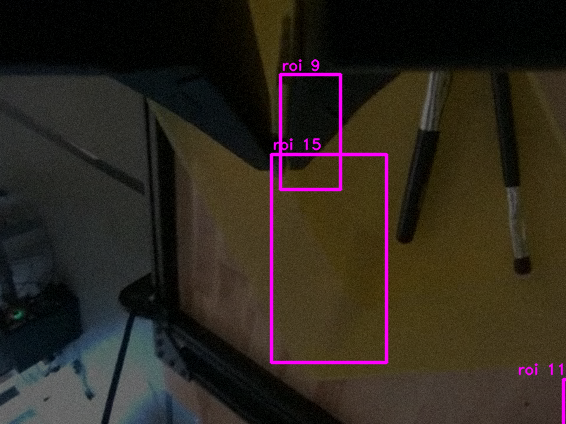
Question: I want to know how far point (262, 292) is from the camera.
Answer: 26.2 centimeters

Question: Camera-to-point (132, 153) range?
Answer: 193.1 centimeters

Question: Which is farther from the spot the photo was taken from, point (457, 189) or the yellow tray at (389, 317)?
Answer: The yellow tray at (389, 317)

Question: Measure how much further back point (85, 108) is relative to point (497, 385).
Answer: 179.1 centimeters

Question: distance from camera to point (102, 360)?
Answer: 326.1 centimeters

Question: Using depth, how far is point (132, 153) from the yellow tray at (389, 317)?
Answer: 189.1 centimeters

